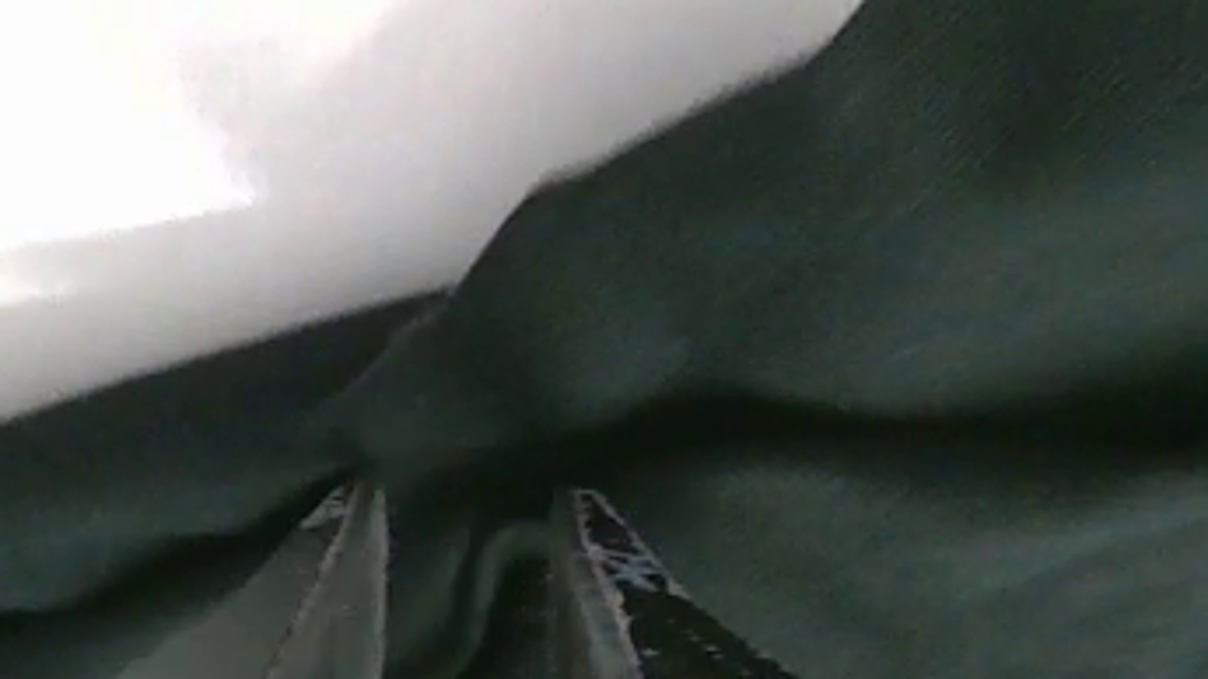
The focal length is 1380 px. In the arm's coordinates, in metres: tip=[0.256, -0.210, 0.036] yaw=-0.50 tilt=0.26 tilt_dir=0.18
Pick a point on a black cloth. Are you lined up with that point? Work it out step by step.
Black cloth: pixel (1087, 355)
Spot straight below the gripper: (450, 471)
Gap right in the picture ≈ 0.074 m
Gap up in the picture ≈ 0.008 m
Picture right, in the arm's axes = (cos(yaw), sin(yaw)) = (cos(-0.50), sin(-0.50)) = (0.878, -0.479)
Picture up, in the arm's axes = (-sin(yaw), cos(yaw)) = (0.479, 0.878)
Move = gap right * picture right + gap up * picture up = 0.074 * (0.878, -0.479) + 0.008 * (0.479, 0.878) = (0.069, -0.028) m
Goal = tip + move = (0.256, -0.210) + (0.069, -0.028) = (0.325, -0.238) m
Distance to move = sqrt(0.069^2 + (-0.028)^2) = 0.074 m
Lined up (within 0.02 m)? 0.074 >= 0.02, so no
